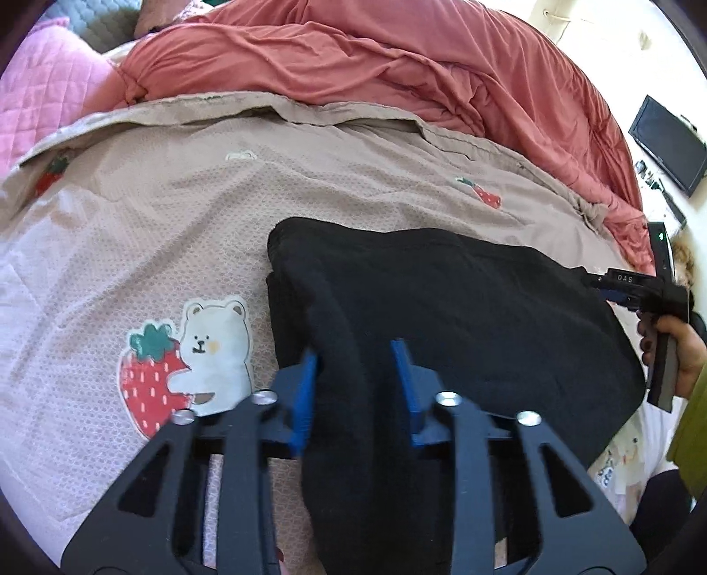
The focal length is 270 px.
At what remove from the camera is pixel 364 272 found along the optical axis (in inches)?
6.51

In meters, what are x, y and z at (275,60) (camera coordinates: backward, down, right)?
(-0.285, -0.321, -0.112)

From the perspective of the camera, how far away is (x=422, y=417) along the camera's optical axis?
2.87 inches

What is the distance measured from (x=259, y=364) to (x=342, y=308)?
5.6 cm

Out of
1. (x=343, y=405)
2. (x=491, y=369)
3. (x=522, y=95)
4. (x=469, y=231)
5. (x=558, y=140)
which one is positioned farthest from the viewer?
(x=558, y=140)

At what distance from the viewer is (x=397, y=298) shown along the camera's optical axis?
6.26 inches

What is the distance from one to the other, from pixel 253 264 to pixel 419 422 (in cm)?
14.6

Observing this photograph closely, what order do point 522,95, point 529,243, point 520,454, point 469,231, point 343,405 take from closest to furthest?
point 520,454, point 343,405, point 469,231, point 529,243, point 522,95

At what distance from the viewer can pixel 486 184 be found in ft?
1.222

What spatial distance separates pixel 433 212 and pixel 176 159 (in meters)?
0.272

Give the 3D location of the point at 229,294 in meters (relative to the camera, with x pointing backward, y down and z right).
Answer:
(-0.158, 0.008, -0.077)

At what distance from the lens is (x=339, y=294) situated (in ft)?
0.491

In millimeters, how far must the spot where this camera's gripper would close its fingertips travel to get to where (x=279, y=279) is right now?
59

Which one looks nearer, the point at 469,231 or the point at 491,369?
the point at 491,369

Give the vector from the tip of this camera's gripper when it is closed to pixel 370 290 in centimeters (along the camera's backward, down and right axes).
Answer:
(-2.7, -3.0, 1.1)

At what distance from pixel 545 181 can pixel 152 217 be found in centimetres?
66.5

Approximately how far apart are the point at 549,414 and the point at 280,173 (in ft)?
0.948

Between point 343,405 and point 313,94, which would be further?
point 313,94

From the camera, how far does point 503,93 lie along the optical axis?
0.398 meters

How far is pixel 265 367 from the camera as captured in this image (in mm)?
139

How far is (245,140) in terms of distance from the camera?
10.35 inches

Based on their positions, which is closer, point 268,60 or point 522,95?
point 268,60

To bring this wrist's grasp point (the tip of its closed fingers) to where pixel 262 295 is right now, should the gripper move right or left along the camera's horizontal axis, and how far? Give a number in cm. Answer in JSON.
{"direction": "left", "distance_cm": 5.7}

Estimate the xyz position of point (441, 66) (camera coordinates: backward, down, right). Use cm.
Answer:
(-36.4, -39.6, 16.2)

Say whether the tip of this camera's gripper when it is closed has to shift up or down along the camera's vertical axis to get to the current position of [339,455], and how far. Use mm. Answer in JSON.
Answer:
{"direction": "down", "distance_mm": 37}

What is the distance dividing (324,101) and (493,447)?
0.424 metres

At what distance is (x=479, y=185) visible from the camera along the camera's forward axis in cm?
35.7
